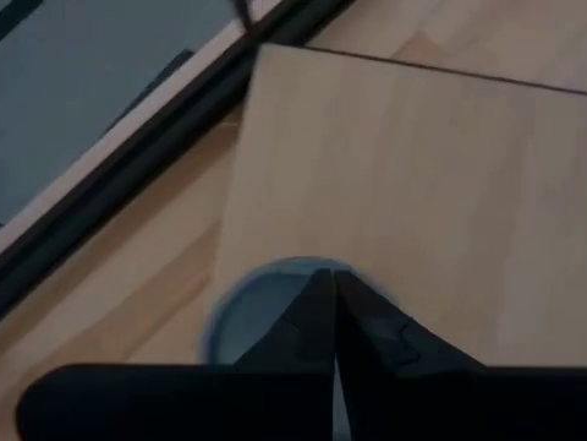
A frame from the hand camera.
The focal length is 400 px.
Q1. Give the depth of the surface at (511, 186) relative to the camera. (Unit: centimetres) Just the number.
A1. 16.8

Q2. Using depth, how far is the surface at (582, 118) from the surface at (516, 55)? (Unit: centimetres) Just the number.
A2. 7.0

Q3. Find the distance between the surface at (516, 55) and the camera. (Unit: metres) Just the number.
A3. 0.218

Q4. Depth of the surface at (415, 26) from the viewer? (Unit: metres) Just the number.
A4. 0.225

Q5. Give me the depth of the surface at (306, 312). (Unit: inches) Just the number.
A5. 3.0

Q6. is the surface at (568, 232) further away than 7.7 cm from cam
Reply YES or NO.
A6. YES

